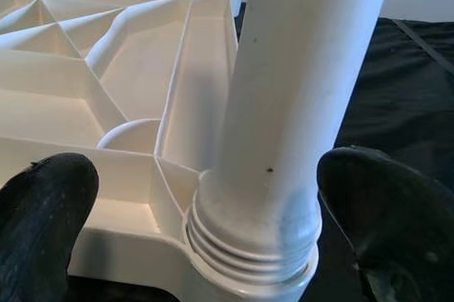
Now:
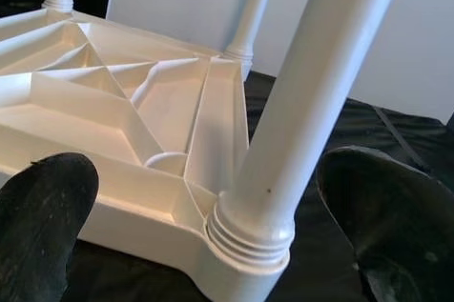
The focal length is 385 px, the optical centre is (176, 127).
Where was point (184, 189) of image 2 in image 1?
[155, 170]
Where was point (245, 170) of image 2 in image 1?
[227, 140]
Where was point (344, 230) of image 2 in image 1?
on the gripper
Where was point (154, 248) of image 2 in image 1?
[121, 266]
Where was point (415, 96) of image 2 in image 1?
[440, 0]
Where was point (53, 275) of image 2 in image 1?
on the gripper
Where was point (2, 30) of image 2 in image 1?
out of view
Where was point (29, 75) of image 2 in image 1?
out of view
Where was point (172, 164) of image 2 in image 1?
[140, 137]
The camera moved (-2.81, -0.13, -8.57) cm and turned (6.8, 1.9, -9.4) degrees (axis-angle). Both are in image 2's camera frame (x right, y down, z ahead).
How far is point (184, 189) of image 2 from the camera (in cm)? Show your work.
Match in image 1: (155, 170)
Lens distortion: small
With the camera's turn undone = (155, 170) rotated by (-6.8, -1.9, 9.4) degrees = (131, 212)
Parallax in x = 131 - 184 = -53 px
Pixels from centre = 131 - 176 = -45 px
Depth = (focal length * move right - pixels from centre * move ahead) / parallax = (385 * (-2.81) - (-45) * (-8.57)) / (-53) = (-1081.85 - 385.65) / (-53) = -1467.5 / (-53) = 27.7 cm
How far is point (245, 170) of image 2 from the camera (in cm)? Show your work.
Match in image 1: (227, 140)
Lens distortion: small
With the camera's turn undone = (227, 140) rotated by (-6.8, -1.9, 9.4) degrees = (208, 193)
Parallax in x = 208 - 245 = -37 px
Pixels from centre = 208 - 176 = 32 px
Depth = (focal length * move right - pixels from centre * move ahead) / parallax = (385 * (-2.81) - 32 * (-8.57)) / (-37) = (-1081.85 - (-274.24)) / (-37) = -807.61 / (-37) = 21.8 cm
